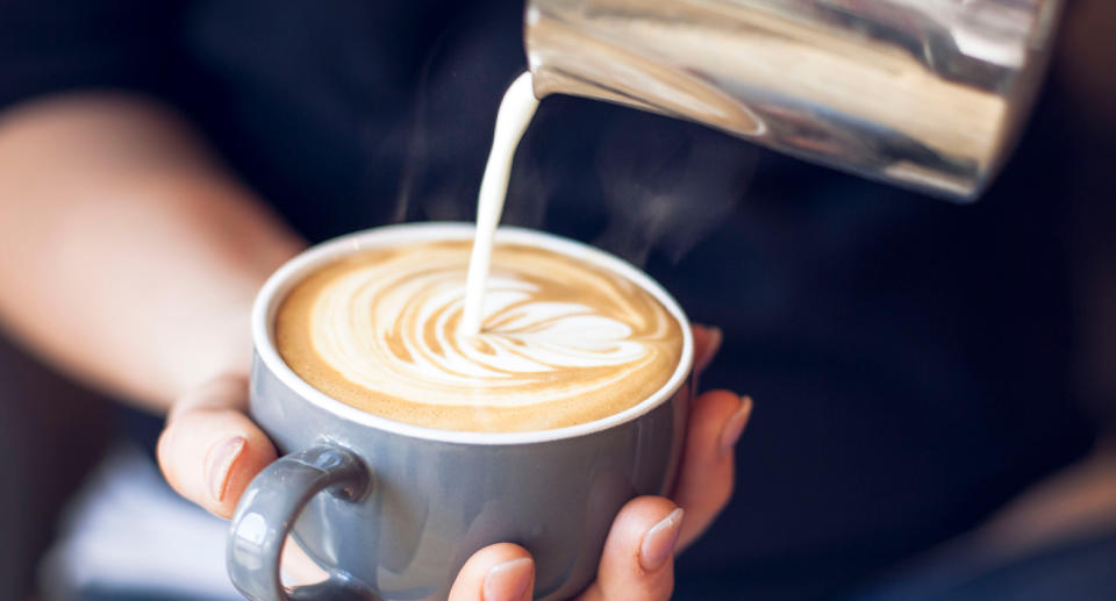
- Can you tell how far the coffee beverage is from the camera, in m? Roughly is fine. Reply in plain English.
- I'd estimate 0.32 metres.
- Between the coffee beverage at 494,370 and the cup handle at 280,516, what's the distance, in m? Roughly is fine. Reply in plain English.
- Around 0.06 metres, point to point.
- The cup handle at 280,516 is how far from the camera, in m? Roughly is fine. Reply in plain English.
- 0.27 metres from the camera.
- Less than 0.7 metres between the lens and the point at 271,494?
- yes
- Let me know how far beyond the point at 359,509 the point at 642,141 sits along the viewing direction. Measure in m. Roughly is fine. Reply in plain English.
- The gap is 0.15 metres.
